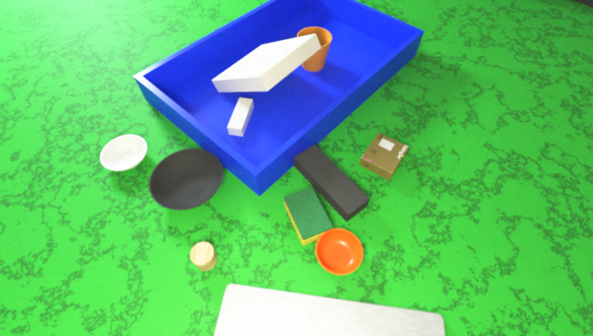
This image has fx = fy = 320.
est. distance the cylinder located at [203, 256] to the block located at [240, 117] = 322 mm
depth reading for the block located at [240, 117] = 717 mm
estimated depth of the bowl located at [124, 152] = 690 mm
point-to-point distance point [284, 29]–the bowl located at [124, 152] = 569 mm
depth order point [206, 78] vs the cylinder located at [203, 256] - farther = Point [206, 78]
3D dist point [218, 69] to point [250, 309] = 608 mm
